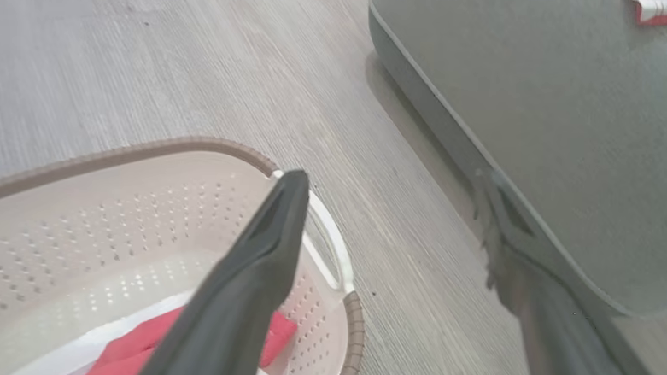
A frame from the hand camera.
Estimate the distance that separates pixel column 652, row 299 and pixel column 60, row 309. (in centimeters)
56.0 centimetres.

What's the depth to pixel column 530, row 290, in centimeters?
7.5 centimetres.

Compare the depth of pixel column 411, row 217 and pixel column 479, row 98; which is closer to the camera?
Pixel column 479, row 98.

What margin of depth does pixel column 57, row 65 have over pixel column 224, row 221, in centimeters?
11.9 centimetres.

What depth would a depth sensor at the camera report for pixel column 60, row 309, in centimeters?
39.9 centimetres.

How far from the camera would you say pixel column 652, row 299 is, in centimeters?
40.3 centimetres.

